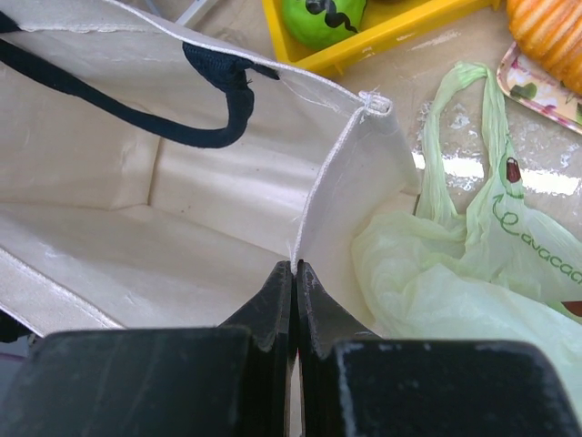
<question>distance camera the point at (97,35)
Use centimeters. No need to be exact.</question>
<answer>About 21 cm</answer>
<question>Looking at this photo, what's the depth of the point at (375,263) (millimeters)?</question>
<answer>About 322 mm</answer>
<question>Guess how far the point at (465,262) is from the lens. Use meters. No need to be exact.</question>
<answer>About 0.33 m</answer>
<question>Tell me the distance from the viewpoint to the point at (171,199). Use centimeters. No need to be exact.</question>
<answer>About 45 cm</answer>
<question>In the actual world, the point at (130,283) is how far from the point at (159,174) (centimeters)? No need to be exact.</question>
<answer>About 24 cm</answer>
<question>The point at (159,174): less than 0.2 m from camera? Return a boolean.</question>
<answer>False</answer>
